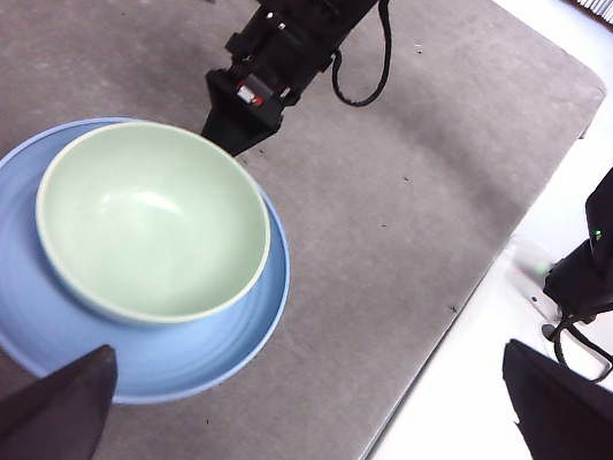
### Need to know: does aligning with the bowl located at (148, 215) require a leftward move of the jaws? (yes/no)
yes

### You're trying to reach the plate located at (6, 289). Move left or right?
left

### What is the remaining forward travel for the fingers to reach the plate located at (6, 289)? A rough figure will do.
17 cm

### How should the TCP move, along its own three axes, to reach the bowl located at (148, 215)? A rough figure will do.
12 cm left, 5 cm down, 25 cm forward

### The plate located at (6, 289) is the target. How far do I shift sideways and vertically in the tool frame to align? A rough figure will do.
18 cm left, 7 cm down

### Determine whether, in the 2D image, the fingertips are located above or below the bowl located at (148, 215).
below

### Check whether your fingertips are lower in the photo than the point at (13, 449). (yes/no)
no

